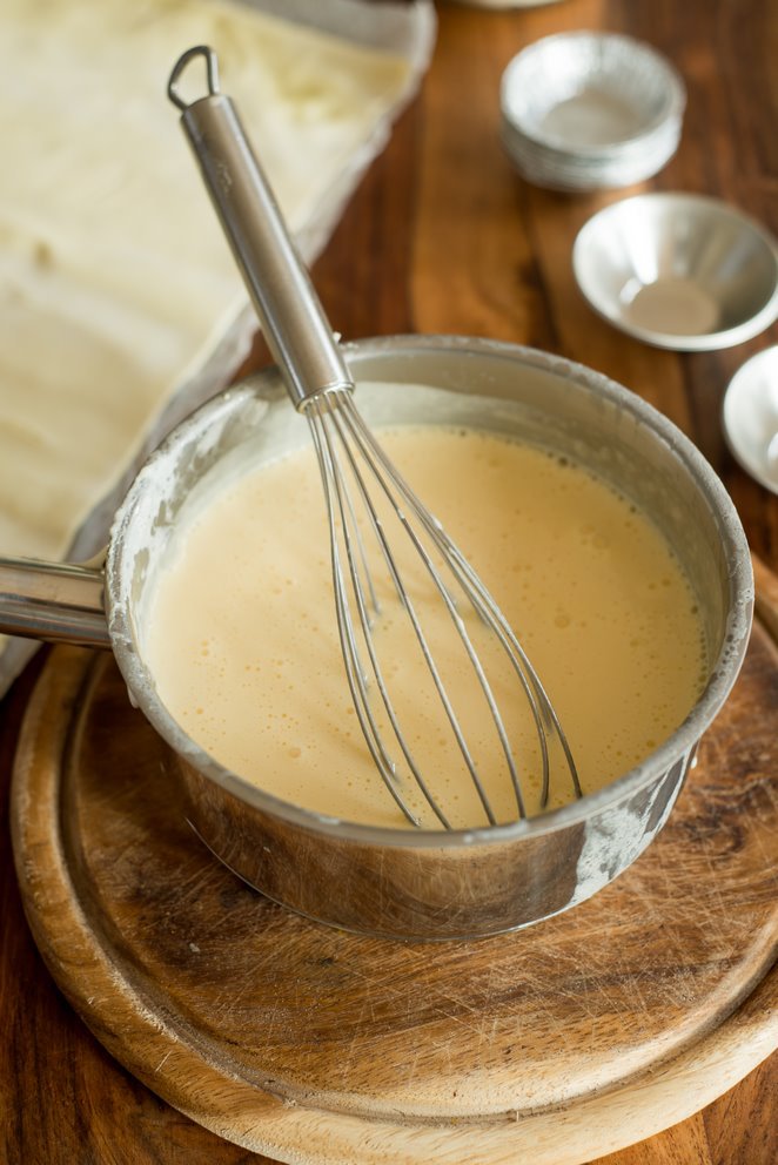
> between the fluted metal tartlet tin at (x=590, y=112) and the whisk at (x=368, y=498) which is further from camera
fluted metal tartlet tin
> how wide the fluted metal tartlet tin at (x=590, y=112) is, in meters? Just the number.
0.064
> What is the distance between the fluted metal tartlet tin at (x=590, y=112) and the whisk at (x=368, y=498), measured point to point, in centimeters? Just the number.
24.9
